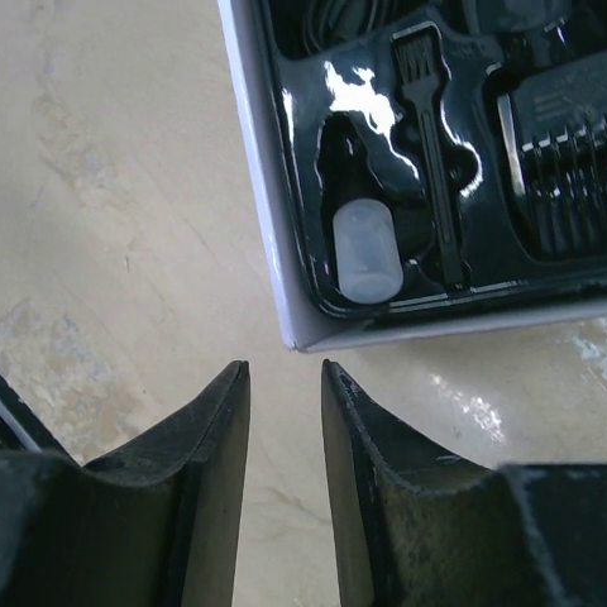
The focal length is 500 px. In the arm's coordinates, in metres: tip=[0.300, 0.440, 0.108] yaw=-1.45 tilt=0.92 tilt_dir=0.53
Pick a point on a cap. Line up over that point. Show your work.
Cap: pixel (367, 253)
Spot straight below the gripper: (327, 356)
Offset right in the image ≈ 0.016 m
Offset up in the image ≈ 0.036 m
Image right, in the arm's axes = (cos(yaw), sin(yaw)) = (cos(-1.45), sin(-1.45)) = (0.121, -0.993)
Image up, in the arm's axes = (-sin(yaw), cos(yaw)) = (0.993, 0.121)
Move = offset right * image right + offset up * image up = 0.016 * (0.121, -0.993) + 0.036 * (0.993, 0.121) = (0.038, -0.012) m
Target = tip + move = (0.300, 0.440) + (0.038, -0.012) = (0.338, 0.428) m
Length of the move = sqrt(0.038^2 + (-0.012)^2) = 0.040 m
Lined up before moving (within 0.02 m)? 0.040 >= 0.02, so no
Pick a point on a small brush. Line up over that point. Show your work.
Small brush: pixel (430, 152)
Spot straight below the gripper: (327, 356)
Offset right in the image ≈ 0.035 m
Offset up in the image ≈ 0.069 m
Image right, in the arm's axes = (cos(yaw), sin(yaw)) = (cos(-1.45), sin(-1.45)) = (0.121, -0.993)
Image up, in the arm's axes = (-sin(yaw), cos(yaw)) = (0.993, 0.121)
Move = offset right * image right + offset up * image up = 0.035 * (0.121, -0.993) + 0.069 * (0.993, 0.121) = (0.073, -0.026) m
Target = tip + move = (0.300, 0.440) + (0.073, -0.026) = (0.373, 0.414) m
Length of the move = sqrt(0.073^2 + (-0.026)^2) = 0.077 m
Lined up before moving (within 0.02 m)? 0.077 >= 0.02, so no
